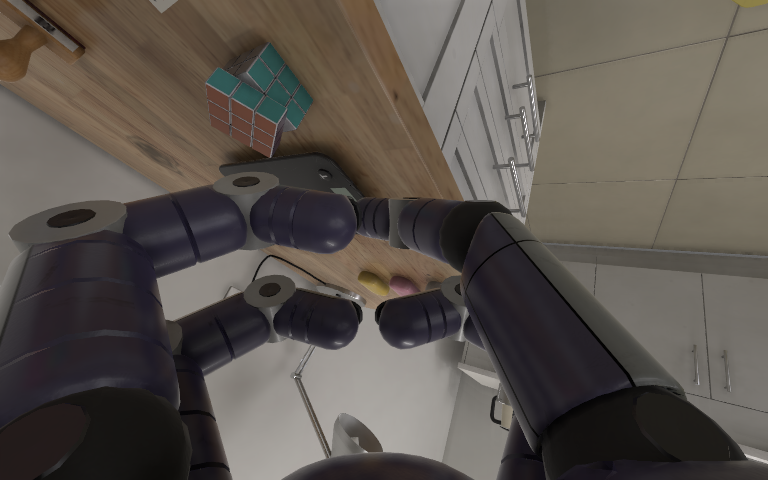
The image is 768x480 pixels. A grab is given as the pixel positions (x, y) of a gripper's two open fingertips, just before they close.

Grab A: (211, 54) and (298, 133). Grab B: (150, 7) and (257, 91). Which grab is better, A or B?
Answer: A

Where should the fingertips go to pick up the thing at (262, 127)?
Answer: [[211, 61], [303, 134]]

